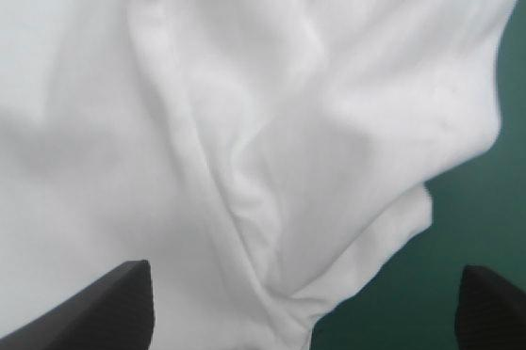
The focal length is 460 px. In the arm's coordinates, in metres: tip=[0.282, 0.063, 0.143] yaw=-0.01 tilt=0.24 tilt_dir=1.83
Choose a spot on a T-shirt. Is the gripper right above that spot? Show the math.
T-shirt: at (283, 186)
Where the gripper would land: (315, 229)
Gap right in the image ≈ -0.013 m
Gap up in the image ≈ 0.018 m
Image right, in the arm's axes = (cos(yaw), sin(yaw)) = (cos(-0.01), sin(-0.01)) = (1.000, -0.010)
Image up, in the arm's axes = (-sin(yaw), cos(yaw)) = (0.010, 1.000)
Move = gap right × image right + gap up × image up = -0.013 × (1.000, -0.010) + 0.018 × (0.010, 1.000) = (-0.013, 0.018) m
New position = tip + move = (0.282, 0.063) + (-0.013, 0.018) = (0.269, 0.081) m
Length of the move = √((-0.013)² + 0.018²) = 0.022 m
Lined up (within 0.02 m)? 0.022 ≥ 0.02, so no
